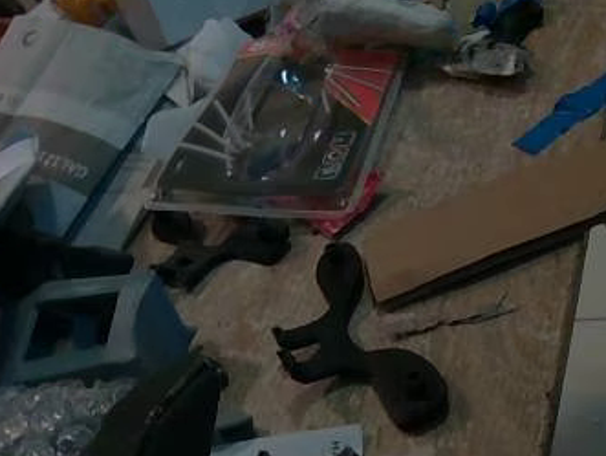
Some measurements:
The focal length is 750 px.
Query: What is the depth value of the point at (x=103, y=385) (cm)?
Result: ~28 centimetres.
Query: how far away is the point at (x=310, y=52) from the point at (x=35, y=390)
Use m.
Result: ~0.26 metres.
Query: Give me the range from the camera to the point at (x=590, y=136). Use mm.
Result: ~314 millimetres.
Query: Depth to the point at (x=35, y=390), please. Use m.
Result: ~0.25 metres.
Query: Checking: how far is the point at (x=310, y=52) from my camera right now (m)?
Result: ~0.44 metres.
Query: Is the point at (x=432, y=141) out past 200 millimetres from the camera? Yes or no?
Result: Yes.
